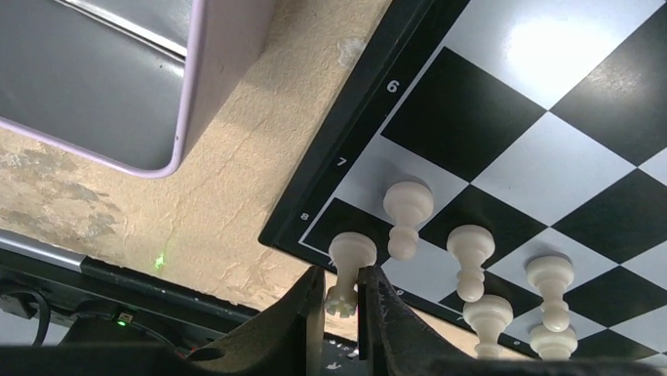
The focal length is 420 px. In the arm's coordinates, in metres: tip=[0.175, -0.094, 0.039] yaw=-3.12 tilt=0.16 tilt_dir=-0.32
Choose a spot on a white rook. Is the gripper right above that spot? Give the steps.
White rook: at (350, 252)
Going straight down, the gripper lands at: (348, 274)
Gap right in the image: about 0.000 m
Gap up in the image: about 0.006 m
Image right, in the arm's axes = (cos(yaw), sin(yaw)) = (cos(-3.12), sin(-3.12)) = (-1.000, -0.022)
Image up, in the arm's axes = (-sin(yaw), cos(yaw)) = (0.022, -1.000)
Move = gap right * image right + gap up * image up = 0.000 * (-1.000, -0.022) + 0.006 * (0.022, -1.000) = (0.000, -0.006) m
New position = tip + move = (0.175, -0.094) + (0.000, -0.006) = (0.175, -0.100) m
Length of the move = sqrt(0.000^2 + (-0.006)^2) = 0.006 m
Lined up (within 0.02 m)? 0.006 < 0.02, so yes
